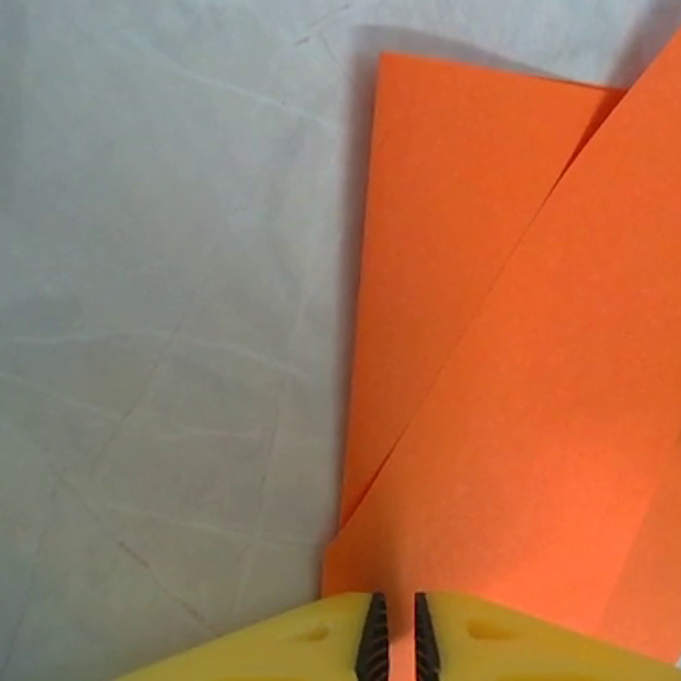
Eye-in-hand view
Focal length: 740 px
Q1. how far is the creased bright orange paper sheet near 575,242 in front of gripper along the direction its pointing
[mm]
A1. 24 mm.

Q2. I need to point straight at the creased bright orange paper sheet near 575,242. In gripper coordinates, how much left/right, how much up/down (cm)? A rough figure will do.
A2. Right 2 cm; up 4 cm.

